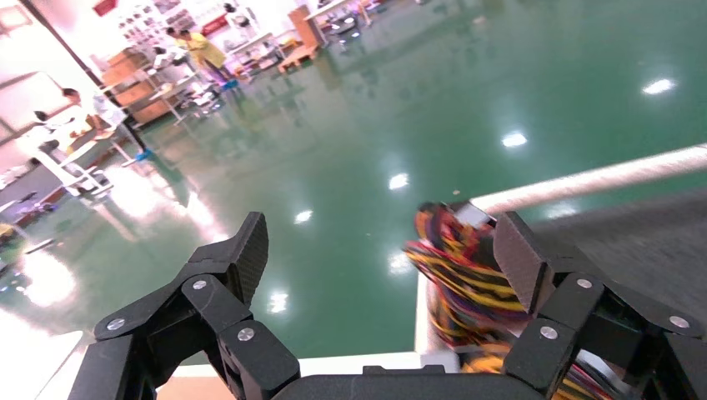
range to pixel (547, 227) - 53cm
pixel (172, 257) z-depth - 285cm
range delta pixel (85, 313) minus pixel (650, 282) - 233cm
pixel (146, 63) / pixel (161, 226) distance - 581cm
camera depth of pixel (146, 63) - 759cm
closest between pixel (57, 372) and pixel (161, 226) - Pixel (57, 372)
